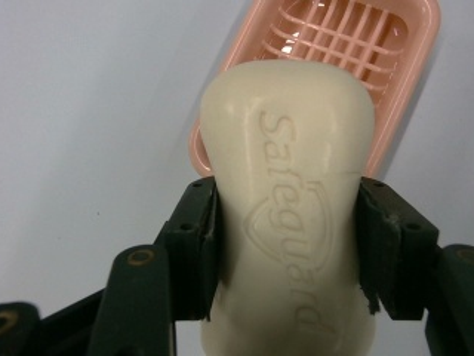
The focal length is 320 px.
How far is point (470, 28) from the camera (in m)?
0.17
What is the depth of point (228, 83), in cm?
8.5
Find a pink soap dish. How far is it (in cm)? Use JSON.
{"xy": [369, 36], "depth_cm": 16.6}
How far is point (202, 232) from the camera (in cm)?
7.5
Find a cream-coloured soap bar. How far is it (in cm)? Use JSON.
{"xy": [286, 109], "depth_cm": 8.1}
